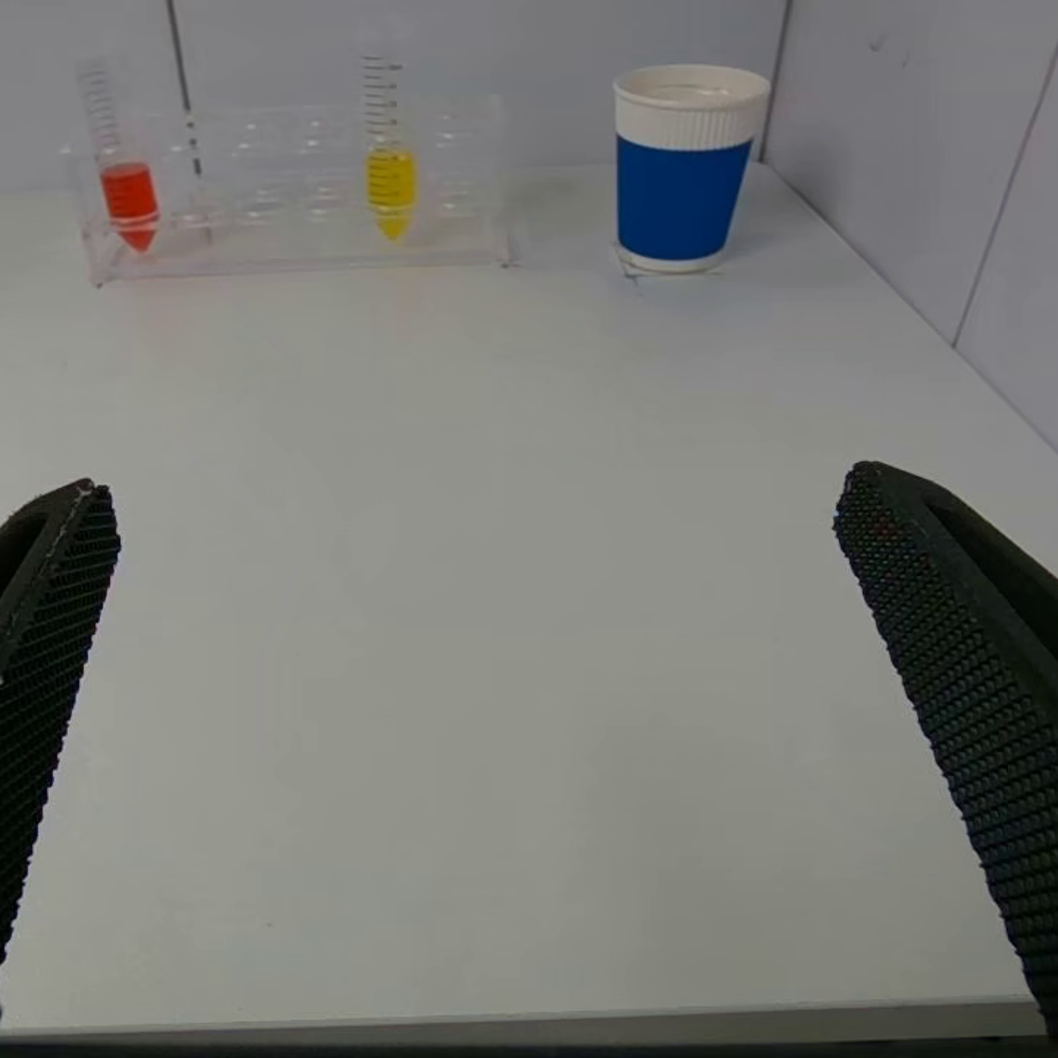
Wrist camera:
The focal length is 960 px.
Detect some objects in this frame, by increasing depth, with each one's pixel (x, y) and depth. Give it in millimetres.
blue white paper cup: [686, 134]; 465 mm
tube with yellow liquid: [390, 166]; 515 mm
tube with red liquid: [130, 197]; 522 mm
clear test tube rack: [275, 188]; 555 mm

